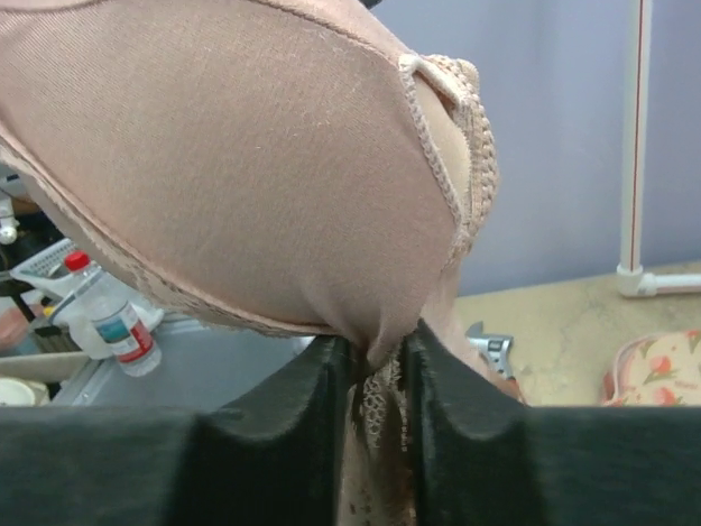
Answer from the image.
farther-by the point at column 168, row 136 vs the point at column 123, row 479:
78mm
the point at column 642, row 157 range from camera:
573mm
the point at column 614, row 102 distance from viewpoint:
653mm
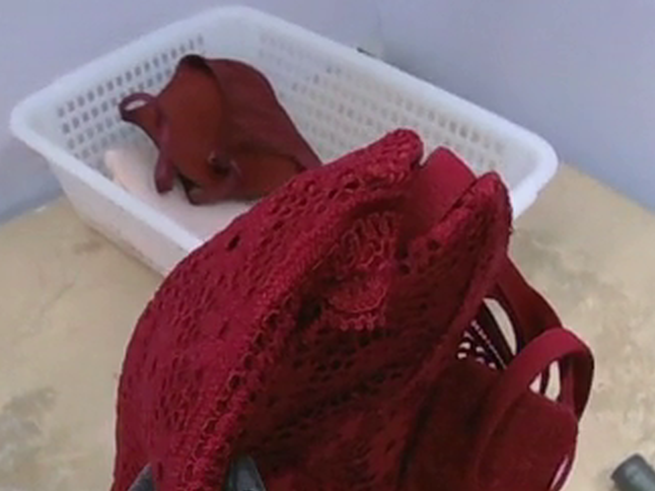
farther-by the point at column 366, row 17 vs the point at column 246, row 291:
839mm
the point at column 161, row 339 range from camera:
138mm
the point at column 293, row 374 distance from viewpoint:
123mm
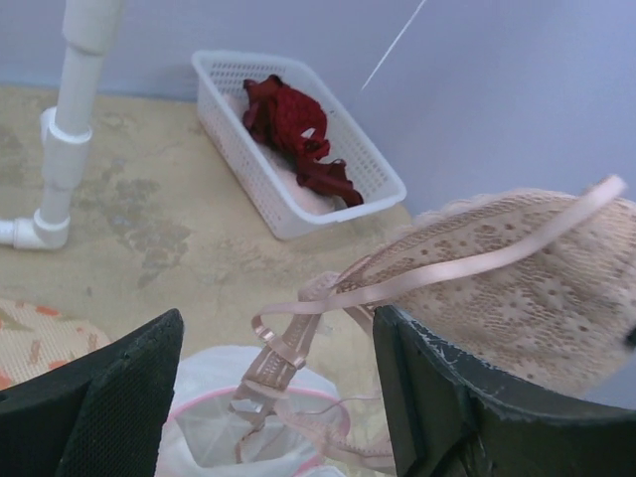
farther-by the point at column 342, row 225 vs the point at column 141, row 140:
127mm
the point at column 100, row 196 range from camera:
539mm
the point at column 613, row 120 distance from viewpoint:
647mm
